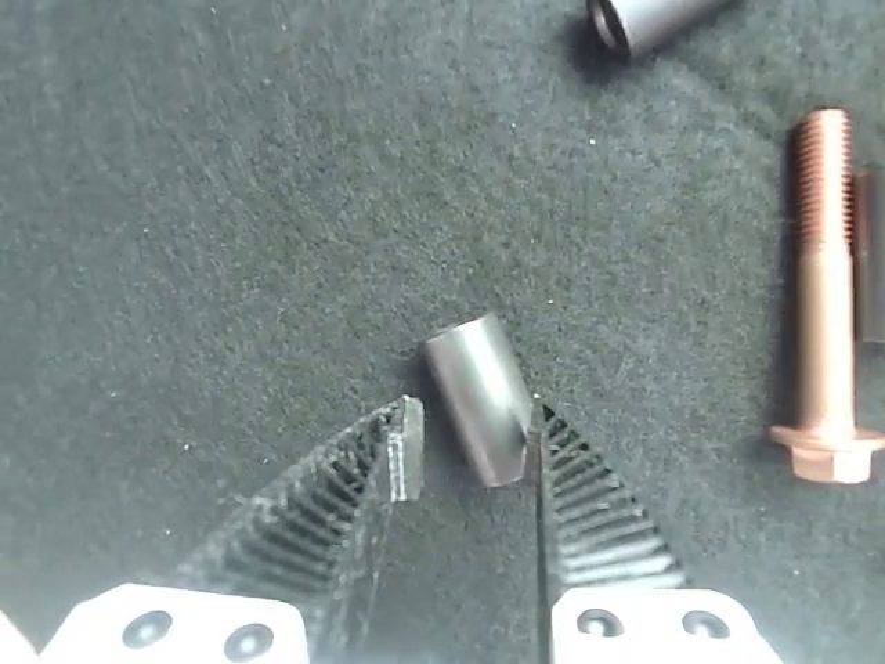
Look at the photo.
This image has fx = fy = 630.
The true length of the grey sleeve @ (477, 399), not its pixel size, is 4 cm.
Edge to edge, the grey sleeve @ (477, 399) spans 2 cm.
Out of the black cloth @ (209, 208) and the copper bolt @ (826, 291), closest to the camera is the copper bolt.
